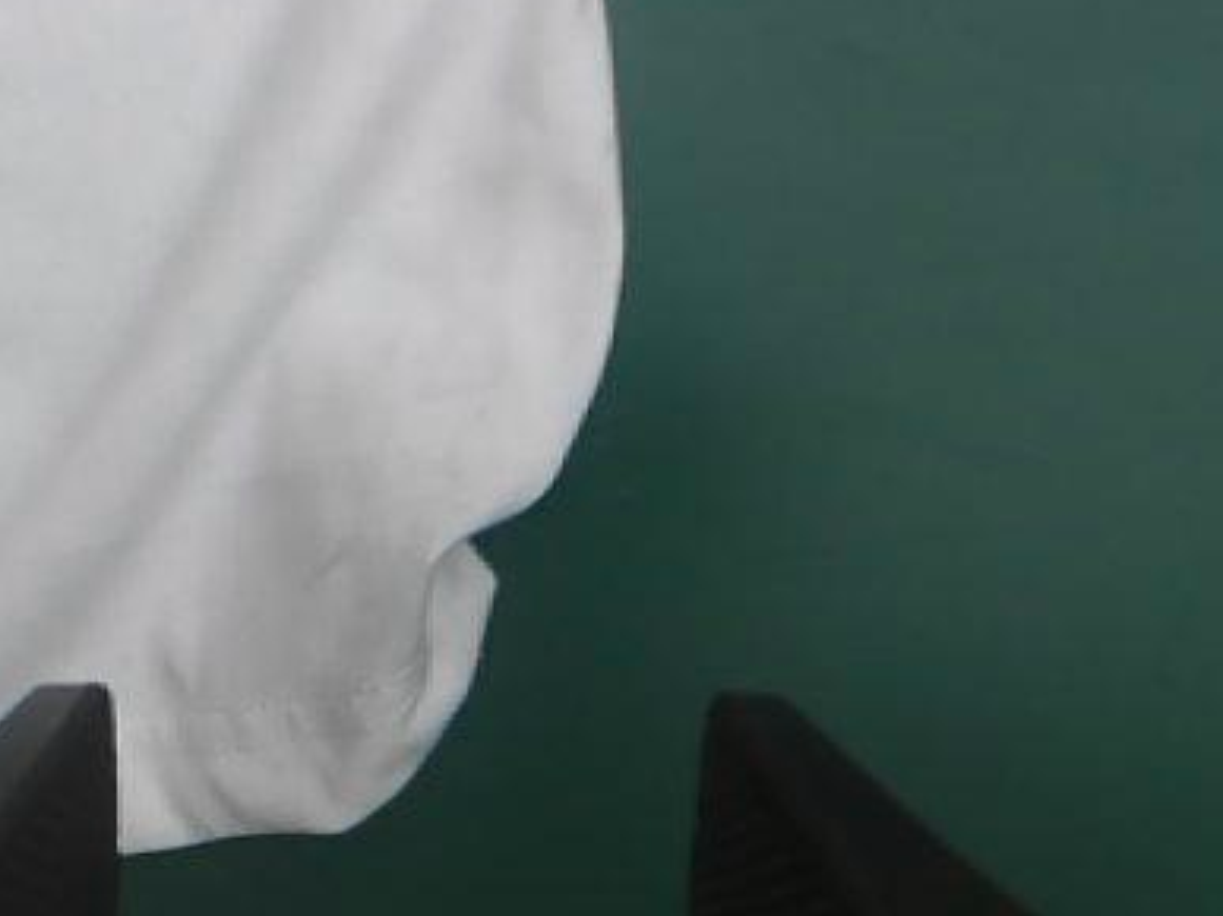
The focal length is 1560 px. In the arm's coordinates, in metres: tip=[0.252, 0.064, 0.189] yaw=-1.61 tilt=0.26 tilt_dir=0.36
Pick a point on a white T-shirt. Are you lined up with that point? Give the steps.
White T-shirt: at (1, 165)
Spot straight below the gripper: (472, 525)
Gap right in the picture ≈ -0.068 m
Gap up in the picture ≈ 0.050 m
Picture right, in the arm's axes = (cos(yaw), sin(yaw)) = (cos(-1.61), sin(-1.61)) = (-0.039, -0.999)
Picture up, in the arm's axes = (-sin(yaw), cos(yaw)) = (0.999, -0.039)
Move = gap right × picture right + gap up × picture up = -0.068 × (-0.039, -0.999) + 0.050 × (0.999, -0.039) = (0.053, 0.066) m
Target = tip + move = (0.252, 0.064) + (0.053, 0.066) = (0.305, 0.130) m
Length of the move = √(0.053² + 0.066²) = 0.085 m
Lined up (within 0.02 m)? 0.085 ≥ 0.02, so no
